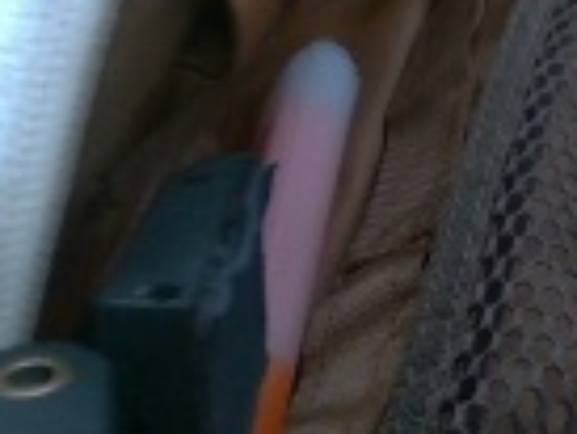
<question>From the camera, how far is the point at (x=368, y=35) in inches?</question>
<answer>9.0 inches</answer>
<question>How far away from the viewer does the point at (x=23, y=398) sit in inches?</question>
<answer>2.9 inches</answer>
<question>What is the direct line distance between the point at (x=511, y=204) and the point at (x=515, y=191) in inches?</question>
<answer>0.1 inches</answer>
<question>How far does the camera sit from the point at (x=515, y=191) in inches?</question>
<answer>5.5 inches</answer>
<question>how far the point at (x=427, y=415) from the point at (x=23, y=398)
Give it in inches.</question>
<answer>2.3 inches</answer>
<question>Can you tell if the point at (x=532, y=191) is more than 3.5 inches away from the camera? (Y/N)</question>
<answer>Y</answer>
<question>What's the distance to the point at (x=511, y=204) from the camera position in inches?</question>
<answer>5.4 inches</answer>
